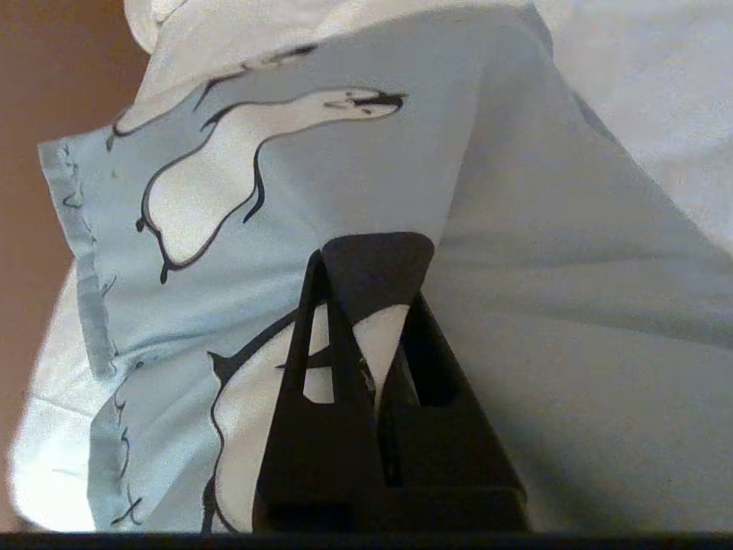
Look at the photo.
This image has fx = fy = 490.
Q1. Can you tell me which is farther away, the point at (x=648, y=156) or the point at (x=213, y=40)?
A1. point at (x=213, y=40)

Q2. What distance is there between the point at (x=648, y=156) and the point at (x=657, y=137)? (Unit: centimetres)
A2. 1.9

Q3. Work out how far the point at (x=657, y=137) is from the camera's viewpoint. (Unit: centimetres)
A3. 43.0

Q4. How far are the point at (x=213, y=40) and the point at (x=597, y=66) from each other? (Unit: centimetres)
A4. 57.4

Q5. Can you tell how far the point at (x=597, y=66) is from the camera? (Unit: centimetres)
A5. 47.8

Q6. Relative to the camera, is the point at (x=709, y=173) nearer than the point at (x=54, y=373)? (Y/N)
A6. Y

Q7. How much distance separates the camera from the point at (x=186, y=63)? (Unit: centimetres)
A7. 77.5

Q8. Find the distance between the point at (x=709, y=173) and the point at (x=186, y=63). (Unit: centimetres)
A8. 71.9

